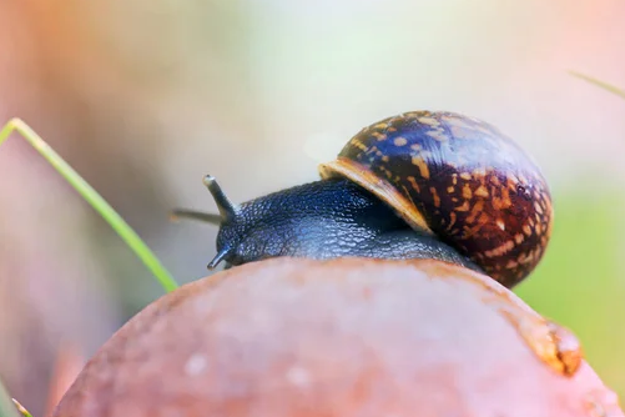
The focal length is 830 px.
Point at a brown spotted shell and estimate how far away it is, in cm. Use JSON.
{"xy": [457, 186], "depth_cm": 7.2}
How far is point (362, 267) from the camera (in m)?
0.05
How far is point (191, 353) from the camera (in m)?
0.05
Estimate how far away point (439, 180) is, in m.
0.07
